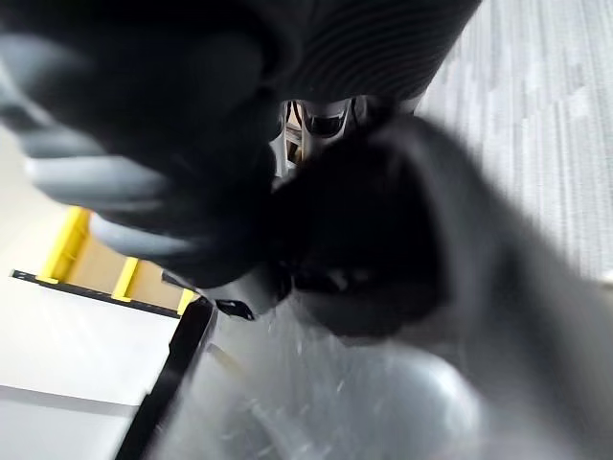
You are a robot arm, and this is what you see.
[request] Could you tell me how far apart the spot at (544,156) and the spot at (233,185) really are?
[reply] Around 87.4 cm.
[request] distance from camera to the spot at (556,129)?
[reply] Around 66.6 cm.
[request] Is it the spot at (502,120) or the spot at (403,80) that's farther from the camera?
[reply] The spot at (502,120).
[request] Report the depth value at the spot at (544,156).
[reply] Around 67.6 cm.
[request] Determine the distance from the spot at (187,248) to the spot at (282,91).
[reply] Around 4.8 cm.
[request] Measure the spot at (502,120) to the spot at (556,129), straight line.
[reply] Around 16.8 cm.
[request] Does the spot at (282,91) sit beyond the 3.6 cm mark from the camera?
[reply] Yes.
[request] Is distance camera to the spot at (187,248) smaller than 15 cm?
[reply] Yes.
